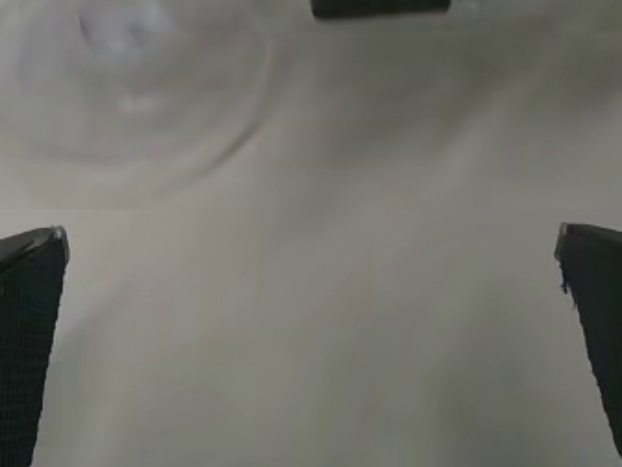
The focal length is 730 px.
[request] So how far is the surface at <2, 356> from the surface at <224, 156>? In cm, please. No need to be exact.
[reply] 11 cm
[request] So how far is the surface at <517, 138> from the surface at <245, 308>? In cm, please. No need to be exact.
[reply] 8 cm
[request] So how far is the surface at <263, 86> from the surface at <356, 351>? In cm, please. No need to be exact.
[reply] 8 cm
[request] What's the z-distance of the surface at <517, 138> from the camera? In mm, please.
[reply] 182 mm
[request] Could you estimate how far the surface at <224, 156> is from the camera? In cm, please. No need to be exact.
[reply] 18 cm
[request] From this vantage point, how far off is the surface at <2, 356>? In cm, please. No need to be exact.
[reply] 8 cm
